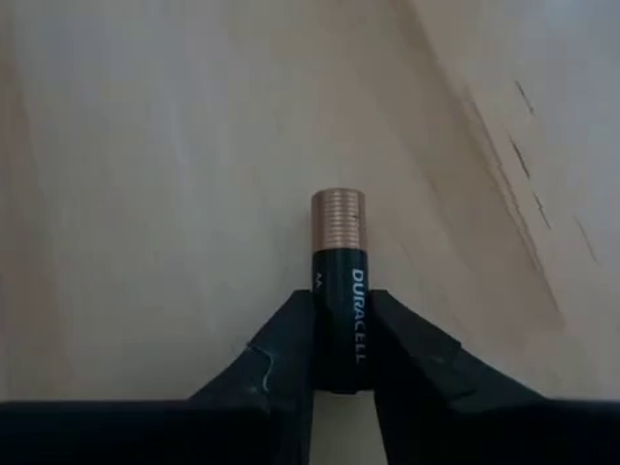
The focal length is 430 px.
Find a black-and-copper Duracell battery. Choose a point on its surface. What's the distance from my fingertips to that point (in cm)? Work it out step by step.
Where the fingertips would meet: pixel (337, 310), depth ≈ 10.9 cm
Black-and-copper Duracell battery: pixel (339, 256), depth ≈ 10.0 cm
Forward = object depth - fingertip depth = 10.0 - 10.9 = -0.9 cm
Right of the fingertips ≈ 0.0 cm
Down from the fingertips ≈ -1.4 cm
Total distance = √(forward² + right² + down²) = √((-0.9)² + 0.0² + (-1.4)²) = 1.7 cm
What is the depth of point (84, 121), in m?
0.118
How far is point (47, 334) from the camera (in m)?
0.104
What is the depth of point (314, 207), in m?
0.107
